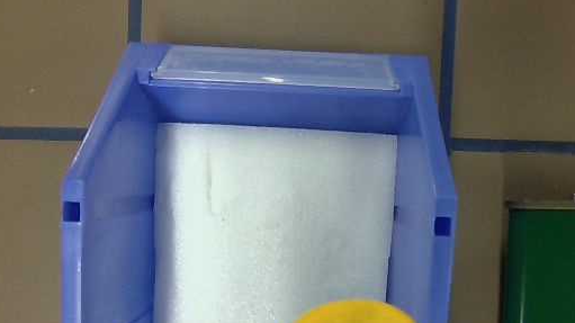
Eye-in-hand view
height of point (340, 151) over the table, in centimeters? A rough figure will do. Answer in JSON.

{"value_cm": 3}

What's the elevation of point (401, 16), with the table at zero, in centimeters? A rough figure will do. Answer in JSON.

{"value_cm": 0}

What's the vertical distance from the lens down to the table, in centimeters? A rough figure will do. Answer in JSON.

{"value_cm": 41}

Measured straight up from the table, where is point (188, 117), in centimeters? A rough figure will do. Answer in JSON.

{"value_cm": 3}

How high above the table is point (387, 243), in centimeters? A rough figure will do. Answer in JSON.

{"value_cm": 3}

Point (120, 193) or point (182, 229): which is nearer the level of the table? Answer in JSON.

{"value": "point (182, 229)"}

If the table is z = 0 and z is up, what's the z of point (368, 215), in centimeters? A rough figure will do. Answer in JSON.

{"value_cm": 3}

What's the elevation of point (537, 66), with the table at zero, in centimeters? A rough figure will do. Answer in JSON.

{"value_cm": 0}

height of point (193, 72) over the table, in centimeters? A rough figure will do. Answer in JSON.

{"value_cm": 7}

